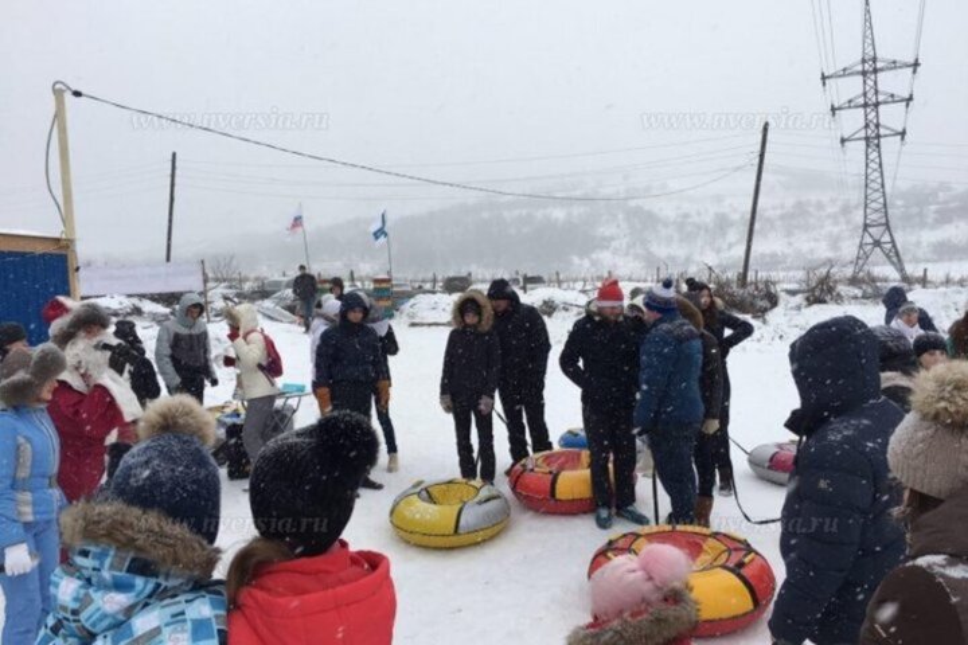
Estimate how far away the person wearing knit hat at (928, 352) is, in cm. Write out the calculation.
Opposite edges: (915, 355), (946, 341)
Actual size: about 23.1 cm
Size in pixels = sqrt((946 - 915)^2 + (355 - 341)^2) = 34 px
Focal length: about 660 px
Distance from the camera = focal length * actual size / size in pixels = 660 * 23.1 / 34 = 448.4 cm
